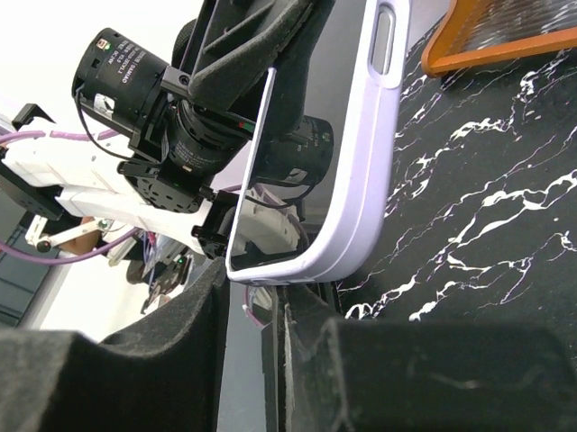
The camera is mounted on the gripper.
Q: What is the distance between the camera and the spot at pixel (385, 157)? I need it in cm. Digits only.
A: 8.1
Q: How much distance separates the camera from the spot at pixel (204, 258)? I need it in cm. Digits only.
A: 82.5
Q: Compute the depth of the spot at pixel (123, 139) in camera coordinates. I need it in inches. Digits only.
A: 14.3
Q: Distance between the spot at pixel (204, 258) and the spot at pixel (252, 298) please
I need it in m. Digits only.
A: 0.277
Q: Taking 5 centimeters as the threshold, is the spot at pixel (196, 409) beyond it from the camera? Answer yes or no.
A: Yes.
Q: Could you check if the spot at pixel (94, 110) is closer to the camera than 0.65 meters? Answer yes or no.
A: Yes.
